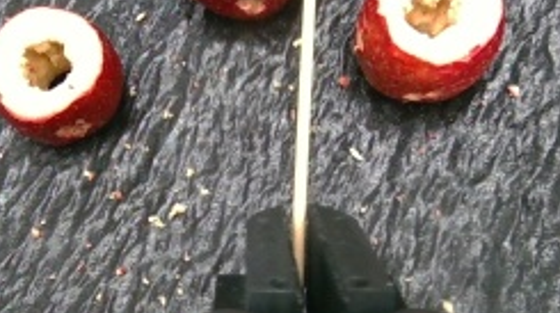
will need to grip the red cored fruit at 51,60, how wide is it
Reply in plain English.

The red cored fruit at 51,60 is roughly 1.2in across.

